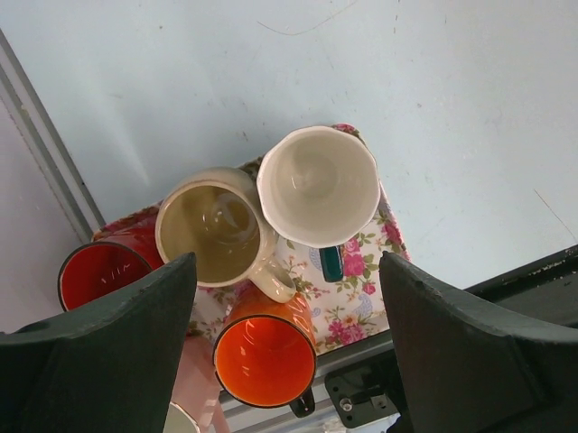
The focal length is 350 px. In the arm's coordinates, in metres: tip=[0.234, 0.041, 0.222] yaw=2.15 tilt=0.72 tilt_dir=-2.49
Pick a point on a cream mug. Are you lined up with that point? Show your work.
Cream mug: pixel (318, 185)
Spot straight below the gripper: (298, 219)
Error right in the image ≈ 0.015 m
Error up in the image ≈ 0.020 m
Image right, in the arm's axes = (cos(yaw), sin(yaw)) = (cos(2.15), sin(2.15)) = (-0.547, 0.837)
Image up, in the arm's axes = (-sin(yaw), cos(yaw)) = (-0.837, -0.547)
Move = error right × image right + error up × image up = 0.015 × (-0.547, 0.837) + 0.020 × (-0.837, -0.547) = (-0.025, 0.002) m
New position = tip + move = (0.234, 0.041) + (-0.025, 0.002) = (0.209, 0.043) m
Distance to move = √((-0.025)² + 0.002²) = 0.025 m
Lined up (within 0.02 m)? 0.025 ≥ 0.02, so no
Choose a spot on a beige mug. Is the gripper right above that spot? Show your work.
Beige mug: pixel (212, 225)
Spot straight below the gripper: (298, 219)
Error right in the image ≈ -0.090 m
Error up in the image ≈ -0.021 m
Image right, in the arm's axes = (cos(yaw), sin(yaw)) = (cos(2.15), sin(2.15)) = (-0.547, 0.837)
Image up, in the arm's axes = (-sin(yaw), cos(yaw)) = (-0.837, -0.547)
Move = error right × image right + error up × image up = -0.090 × (-0.547, 0.837) + (-0.021) × (-0.837, -0.547) = (0.067, -0.064) m
New position = tip + move = (0.234, 0.041) + (0.067, -0.064) = (0.301, -0.023) m
Distance to move = √(0.067² + (-0.064)²) = 0.093 m
Lined up (within 0.02 m)? 0.093 ≥ 0.02, so no
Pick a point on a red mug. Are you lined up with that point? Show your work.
Red mug: pixel (99, 275)
Spot straight below the gripper: (298, 219)
Error right in the image ≈ -0.187 m
Error up in the image ≈ -0.062 m
Image right, in the arm's axes = (cos(yaw), sin(yaw)) = (cos(2.15), sin(2.15)) = (-0.547, 0.837)
Image up, in the arm's axes = (-sin(yaw), cos(yaw)) = (-0.837, -0.547)
Move = error right × image right + error up × image up = -0.187 × (-0.547, 0.837) + (-0.062) × (-0.837, -0.547) = (0.154, -0.123) m
New position = tip + move = (0.234, 0.041) + (0.154, -0.123) = (0.388, -0.082) m
Distance to move = √(0.154² + (-0.123)²) = 0.197 m
Lined up (within 0.02 m)? 0.197 ≥ 0.02, so no
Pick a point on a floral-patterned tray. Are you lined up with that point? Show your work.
Floral-patterned tray: pixel (357, 307)
Spot straight below the gripper: (298, 219)
Error right in the image ≈ 0.056 m
Error up in the image ≈ -0.111 m
Image right, in the arm's axes = (cos(yaw), sin(yaw)) = (cos(2.15), sin(2.15)) = (-0.547, 0.837)
Image up, in the arm's axes = (-sin(yaw), cos(yaw)) = (-0.837, -0.547)
Move = error right × image right + error up × image up = 0.056 × (-0.547, 0.837) + (-0.111) × (-0.837, -0.547) = (0.062, 0.108) m
New position = tip + move = (0.234, 0.041) + (0.062, 0.108) = (0.296, 0.149) m
Distance to move = √(0.062² + 0.108²) = 0.125 m
Lined up (within 0.02 m)? 0.125 ≥ 0.02, so no
